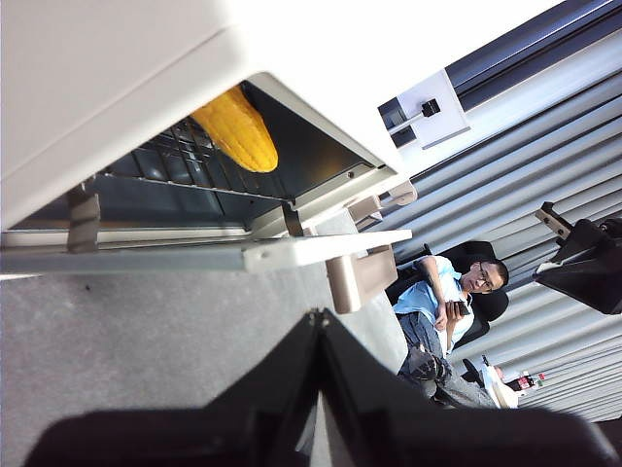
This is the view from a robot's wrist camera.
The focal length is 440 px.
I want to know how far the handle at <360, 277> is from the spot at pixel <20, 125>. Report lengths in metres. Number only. 0.155
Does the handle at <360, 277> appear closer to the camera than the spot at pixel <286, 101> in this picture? nope
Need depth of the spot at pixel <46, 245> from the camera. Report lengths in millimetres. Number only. 234
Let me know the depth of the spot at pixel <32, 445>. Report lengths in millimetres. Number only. 219
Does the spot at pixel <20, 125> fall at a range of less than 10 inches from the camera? yep
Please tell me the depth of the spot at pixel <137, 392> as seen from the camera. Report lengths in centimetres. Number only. 29.1
